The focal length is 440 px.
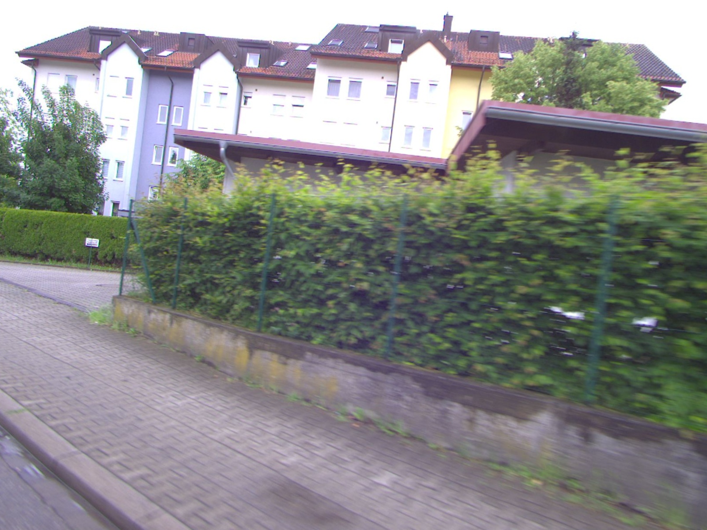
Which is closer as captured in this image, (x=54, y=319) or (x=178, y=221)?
(x=178, y=221)

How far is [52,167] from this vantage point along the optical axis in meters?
24.0

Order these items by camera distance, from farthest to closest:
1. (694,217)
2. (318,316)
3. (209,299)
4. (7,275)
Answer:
(7,275)
(209,299)
(318,316)
(694,217)

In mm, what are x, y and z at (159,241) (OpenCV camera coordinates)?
(-3092, -354, 7086)

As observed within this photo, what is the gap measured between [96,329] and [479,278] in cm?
602

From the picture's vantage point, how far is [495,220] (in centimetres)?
397

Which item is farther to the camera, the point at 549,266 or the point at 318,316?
the point at 318,316

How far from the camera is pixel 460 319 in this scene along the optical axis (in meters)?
4.11

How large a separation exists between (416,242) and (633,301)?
1.93m

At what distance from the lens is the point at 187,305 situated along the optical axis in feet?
21.9

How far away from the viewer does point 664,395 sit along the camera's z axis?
318cm

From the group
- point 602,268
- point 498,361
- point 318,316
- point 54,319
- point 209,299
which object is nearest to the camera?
point 602,268

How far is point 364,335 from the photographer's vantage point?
4.73 metres

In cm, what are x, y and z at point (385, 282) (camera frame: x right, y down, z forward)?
(33, 18, 453)

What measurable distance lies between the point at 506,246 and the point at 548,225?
1.26 ft

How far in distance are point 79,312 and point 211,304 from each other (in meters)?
3.53

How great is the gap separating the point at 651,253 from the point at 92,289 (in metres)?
12.3

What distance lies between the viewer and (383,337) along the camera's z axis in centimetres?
454

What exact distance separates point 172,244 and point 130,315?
125 cm

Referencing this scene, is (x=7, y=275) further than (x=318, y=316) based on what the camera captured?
Yes

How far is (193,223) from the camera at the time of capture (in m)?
6.33

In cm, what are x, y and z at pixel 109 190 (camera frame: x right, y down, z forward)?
(-1704, -501, 3132)

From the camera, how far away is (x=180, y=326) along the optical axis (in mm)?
5961
